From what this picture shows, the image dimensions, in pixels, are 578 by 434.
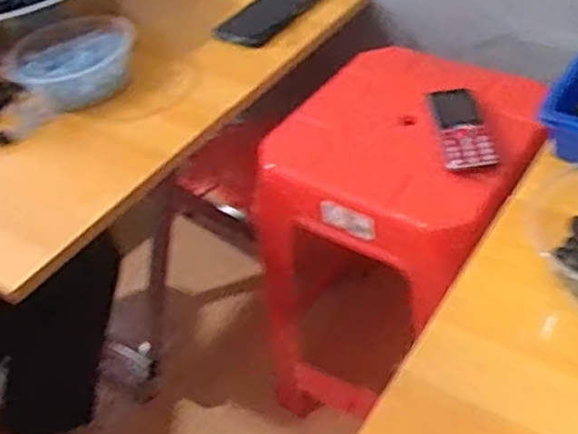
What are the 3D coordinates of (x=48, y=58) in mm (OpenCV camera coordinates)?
(-298, -202, 916)

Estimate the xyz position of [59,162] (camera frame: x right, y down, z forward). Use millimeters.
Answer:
(-276, -69, 892)

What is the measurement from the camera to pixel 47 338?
2.983 feet

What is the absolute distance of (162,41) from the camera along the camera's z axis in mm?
1067

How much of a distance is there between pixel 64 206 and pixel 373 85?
419 mm

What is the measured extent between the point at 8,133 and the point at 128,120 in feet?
0.445

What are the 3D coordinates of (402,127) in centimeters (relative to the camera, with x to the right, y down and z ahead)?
(13.0, -10.2, 76.8)

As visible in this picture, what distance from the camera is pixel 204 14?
1.071 m

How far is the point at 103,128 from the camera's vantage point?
0.892 m

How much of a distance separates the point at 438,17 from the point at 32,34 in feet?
1.724

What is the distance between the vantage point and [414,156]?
73.5cm

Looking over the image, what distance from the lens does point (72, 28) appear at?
0.940 metres

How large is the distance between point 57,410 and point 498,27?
75.9cm

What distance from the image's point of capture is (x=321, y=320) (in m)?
1.191

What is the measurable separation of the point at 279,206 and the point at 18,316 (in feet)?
1.107

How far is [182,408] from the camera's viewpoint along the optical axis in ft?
3.723

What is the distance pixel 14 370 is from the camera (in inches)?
35.30
